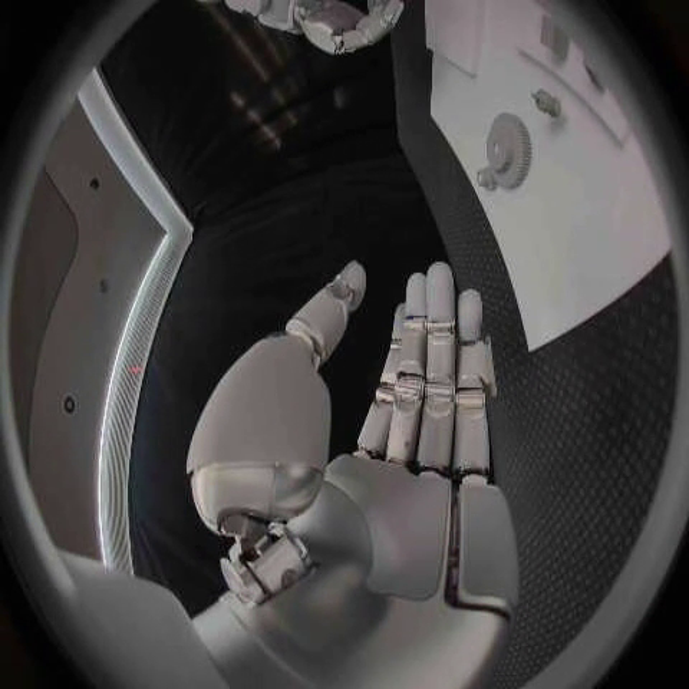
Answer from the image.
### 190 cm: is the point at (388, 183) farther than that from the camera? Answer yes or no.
no

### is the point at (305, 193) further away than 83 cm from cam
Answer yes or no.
yes

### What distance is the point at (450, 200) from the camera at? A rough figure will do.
26 cm

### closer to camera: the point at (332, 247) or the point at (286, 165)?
the point at (332, 247)

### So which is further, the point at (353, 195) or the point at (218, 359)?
the point at (353, 195)

